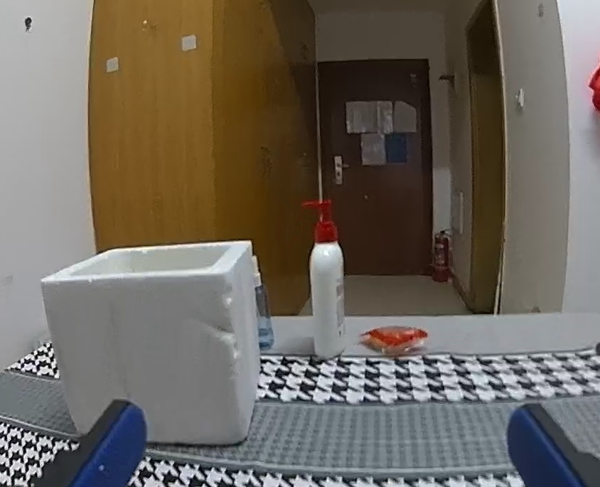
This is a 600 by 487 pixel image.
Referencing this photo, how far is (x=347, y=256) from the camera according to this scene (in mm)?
4081

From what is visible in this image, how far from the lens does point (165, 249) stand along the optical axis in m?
0.488

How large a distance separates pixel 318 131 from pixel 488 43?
72.82 inches

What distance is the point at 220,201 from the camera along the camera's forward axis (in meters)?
1.648

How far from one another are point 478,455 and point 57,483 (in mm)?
340

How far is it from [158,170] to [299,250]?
1.604 metres

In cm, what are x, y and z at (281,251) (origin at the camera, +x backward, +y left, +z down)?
(-261.3, 10.8, 4.6)

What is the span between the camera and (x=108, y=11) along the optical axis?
1.559 m

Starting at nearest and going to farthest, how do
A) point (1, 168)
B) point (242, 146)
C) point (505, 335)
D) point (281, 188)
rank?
1. point (505, 335)
2. point (1, 168)
3. point (242, 146)
4. point (281, 188)

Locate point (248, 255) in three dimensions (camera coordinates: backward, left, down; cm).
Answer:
(-45.1, 5.3, 1.2)

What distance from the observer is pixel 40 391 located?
457mm

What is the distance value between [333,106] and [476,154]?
1.621 meters

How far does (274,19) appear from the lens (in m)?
2.347

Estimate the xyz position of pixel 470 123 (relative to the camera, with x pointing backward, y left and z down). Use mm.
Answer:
(-2751, -1155, -842)

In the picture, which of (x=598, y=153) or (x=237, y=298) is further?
(x=598, y=153)

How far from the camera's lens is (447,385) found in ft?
1.457

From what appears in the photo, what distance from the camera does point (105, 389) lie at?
13.65 inches

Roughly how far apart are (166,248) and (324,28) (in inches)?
154.52

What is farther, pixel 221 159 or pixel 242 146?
pixel 242 146

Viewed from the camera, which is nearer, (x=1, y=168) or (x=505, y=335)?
(x=505, y=335)

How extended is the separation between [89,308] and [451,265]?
144.82 inches

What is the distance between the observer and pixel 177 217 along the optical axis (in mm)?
1635

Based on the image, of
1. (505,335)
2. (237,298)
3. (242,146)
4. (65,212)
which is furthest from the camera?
(242,146)
